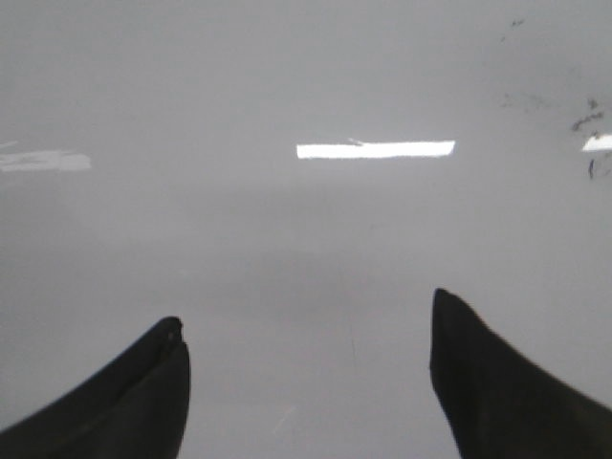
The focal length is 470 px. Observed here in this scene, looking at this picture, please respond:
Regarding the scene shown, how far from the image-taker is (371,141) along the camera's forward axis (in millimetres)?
343

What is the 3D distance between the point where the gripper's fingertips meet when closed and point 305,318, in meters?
0.243

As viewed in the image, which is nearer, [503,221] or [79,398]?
[79,398]

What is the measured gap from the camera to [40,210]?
384 millimetres

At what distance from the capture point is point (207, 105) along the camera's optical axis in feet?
1.166

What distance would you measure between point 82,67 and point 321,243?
22.8 cm

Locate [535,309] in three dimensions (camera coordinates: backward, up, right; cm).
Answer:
(-34.3, -6.6, 16.8)

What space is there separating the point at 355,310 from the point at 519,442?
280 mm

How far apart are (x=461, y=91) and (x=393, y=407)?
23.8cm

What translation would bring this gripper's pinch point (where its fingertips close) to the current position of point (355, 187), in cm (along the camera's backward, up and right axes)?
(-23.0, 5.4, 3.6)

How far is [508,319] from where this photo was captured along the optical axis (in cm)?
34.5

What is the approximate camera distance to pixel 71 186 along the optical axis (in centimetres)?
37.7

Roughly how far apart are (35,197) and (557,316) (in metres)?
0.410

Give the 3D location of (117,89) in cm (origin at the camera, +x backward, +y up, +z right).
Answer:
(-36.2, 9.9, -14.2)

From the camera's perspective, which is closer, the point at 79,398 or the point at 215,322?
the point at 79,398

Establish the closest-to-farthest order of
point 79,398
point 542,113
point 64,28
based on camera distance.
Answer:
point 79,398 < point 542,113 < point 64,28

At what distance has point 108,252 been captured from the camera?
37.5 centimetres

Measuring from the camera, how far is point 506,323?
1.132ft

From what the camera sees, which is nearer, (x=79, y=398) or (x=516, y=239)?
(x=79, y=398)

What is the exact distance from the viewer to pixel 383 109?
0.341 metres

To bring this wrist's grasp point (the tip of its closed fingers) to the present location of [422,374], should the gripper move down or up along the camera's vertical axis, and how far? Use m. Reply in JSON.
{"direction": "down", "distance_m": 0.084}

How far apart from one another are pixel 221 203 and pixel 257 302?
0.264 feet

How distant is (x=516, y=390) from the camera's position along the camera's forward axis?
7.7 centimetres

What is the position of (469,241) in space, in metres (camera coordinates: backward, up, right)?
(-0.342, -0.017, 0.121)

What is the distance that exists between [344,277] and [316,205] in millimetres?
58

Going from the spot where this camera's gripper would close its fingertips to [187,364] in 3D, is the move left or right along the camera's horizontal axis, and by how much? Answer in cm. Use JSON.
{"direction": "left", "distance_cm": 3.1}

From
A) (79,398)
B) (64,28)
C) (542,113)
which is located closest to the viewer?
(79,398)
